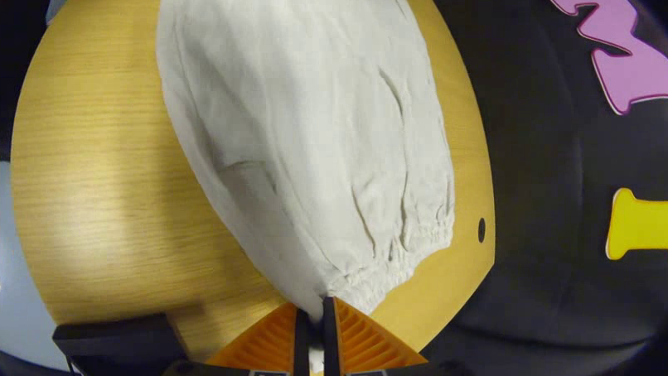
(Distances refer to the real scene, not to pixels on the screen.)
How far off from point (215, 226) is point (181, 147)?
5.3 cm

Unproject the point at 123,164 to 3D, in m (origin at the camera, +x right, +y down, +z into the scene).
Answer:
(-0.105, -0.013, 0.102)

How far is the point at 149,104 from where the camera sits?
0.110 m

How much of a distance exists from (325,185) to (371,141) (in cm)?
6.9

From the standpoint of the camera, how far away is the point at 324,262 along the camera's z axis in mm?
179

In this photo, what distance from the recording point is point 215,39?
12.3 centimetres

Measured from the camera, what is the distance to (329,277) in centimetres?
18.1

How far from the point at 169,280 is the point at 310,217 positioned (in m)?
0.099

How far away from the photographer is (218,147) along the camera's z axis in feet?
0.440

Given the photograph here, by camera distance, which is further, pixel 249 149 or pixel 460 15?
pixel 460 15

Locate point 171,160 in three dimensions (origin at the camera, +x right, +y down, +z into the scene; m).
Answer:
(-0.085, -0.017, 0.121)

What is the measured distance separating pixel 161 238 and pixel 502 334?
0.765m

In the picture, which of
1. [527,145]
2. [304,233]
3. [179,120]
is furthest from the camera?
[527,145]

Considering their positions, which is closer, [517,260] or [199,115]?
[199,115]

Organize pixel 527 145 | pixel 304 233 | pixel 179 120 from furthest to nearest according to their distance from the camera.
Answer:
1. pixel 527 145
2. pixel 304 233
3. pixel 179 120

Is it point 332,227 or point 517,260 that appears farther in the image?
point 517,260

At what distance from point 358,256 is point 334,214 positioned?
48mm

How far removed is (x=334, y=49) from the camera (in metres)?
0.190

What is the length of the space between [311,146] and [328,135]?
0.020 m

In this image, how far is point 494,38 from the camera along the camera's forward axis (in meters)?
0.457

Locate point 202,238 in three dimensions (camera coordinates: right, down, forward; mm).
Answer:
(-71, 32, 130)

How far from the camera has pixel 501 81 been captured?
1.581 feet

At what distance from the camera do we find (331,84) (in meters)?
0.187
